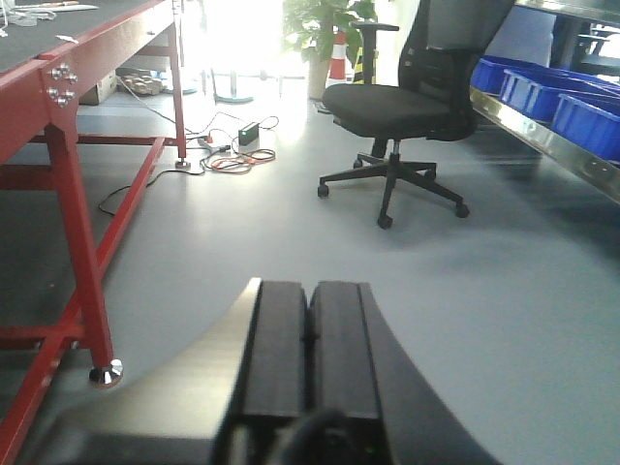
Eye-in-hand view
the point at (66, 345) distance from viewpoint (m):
1.09
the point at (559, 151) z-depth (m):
1.92
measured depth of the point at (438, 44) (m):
2.01
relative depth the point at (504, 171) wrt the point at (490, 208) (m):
0.40
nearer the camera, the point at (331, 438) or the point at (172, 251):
point at (331, 438)
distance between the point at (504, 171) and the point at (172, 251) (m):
1.78
